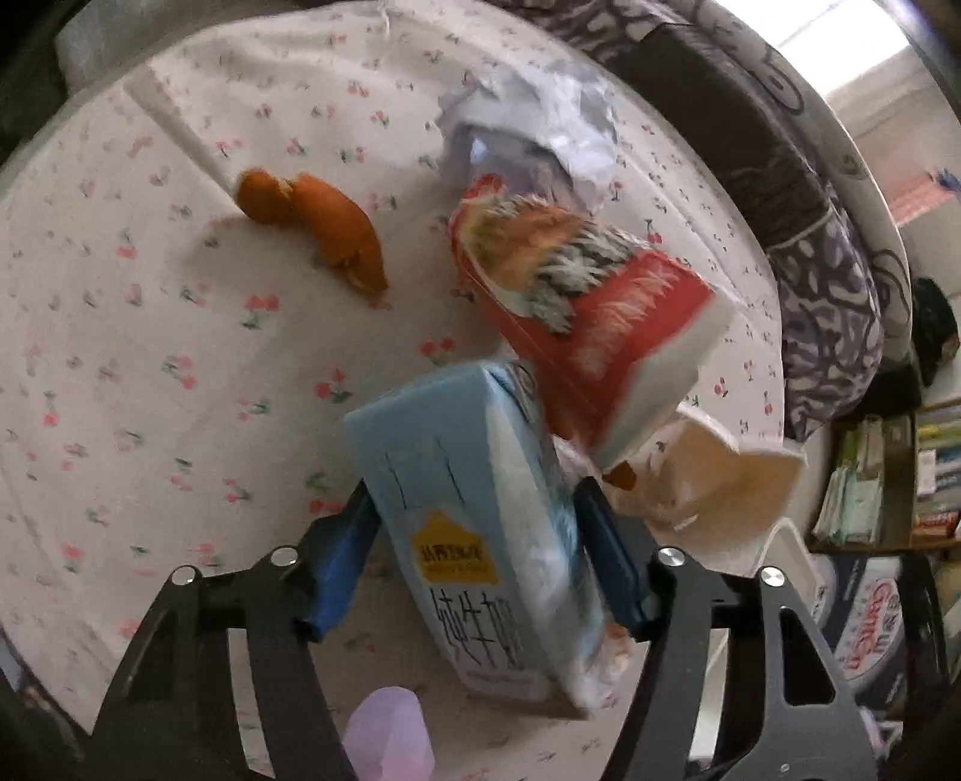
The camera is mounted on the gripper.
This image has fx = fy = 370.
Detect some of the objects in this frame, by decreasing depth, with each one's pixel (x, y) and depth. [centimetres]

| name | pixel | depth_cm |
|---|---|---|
| orange toy | [348, 241] | 12.9 |
| red snack bag | [615, 332] | 8.3 |

